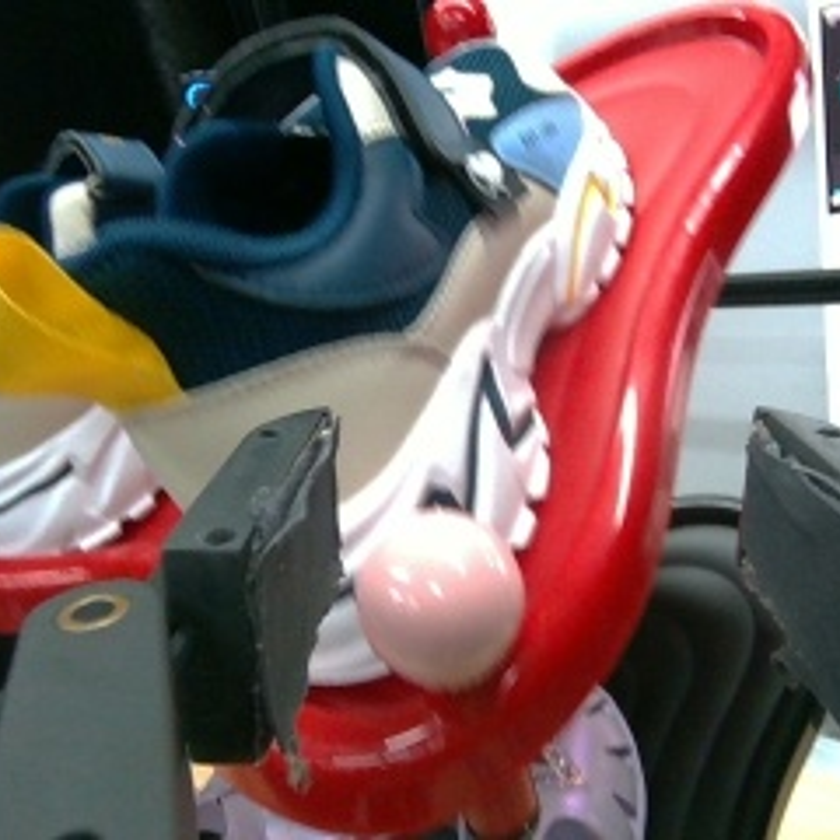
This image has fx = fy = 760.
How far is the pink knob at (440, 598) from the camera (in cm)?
13.6
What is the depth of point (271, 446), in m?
0.091
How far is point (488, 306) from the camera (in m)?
0.185
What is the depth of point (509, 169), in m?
0.195
